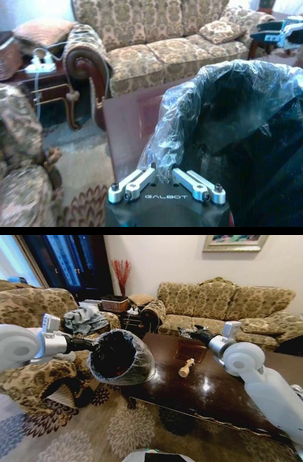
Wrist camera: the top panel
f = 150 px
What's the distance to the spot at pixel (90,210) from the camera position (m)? It's 1.10 meters away.
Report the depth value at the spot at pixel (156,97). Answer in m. Depth: 1.05 meters.
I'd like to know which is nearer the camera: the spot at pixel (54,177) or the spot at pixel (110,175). The nearer one is the spot at pixel (54,177).
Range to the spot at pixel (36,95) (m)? Its depth is about 1.34 meters.
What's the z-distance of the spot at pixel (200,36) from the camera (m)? Approximately 2.07 meters.
